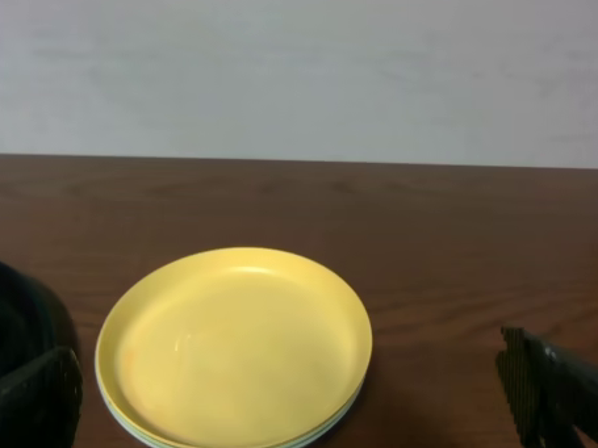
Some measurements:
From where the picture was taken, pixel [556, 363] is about 8 centimeters away.
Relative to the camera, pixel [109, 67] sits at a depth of 54 centimeters.
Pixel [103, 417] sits 26 centimeters from the camera.
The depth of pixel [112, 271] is 38 centimeters.
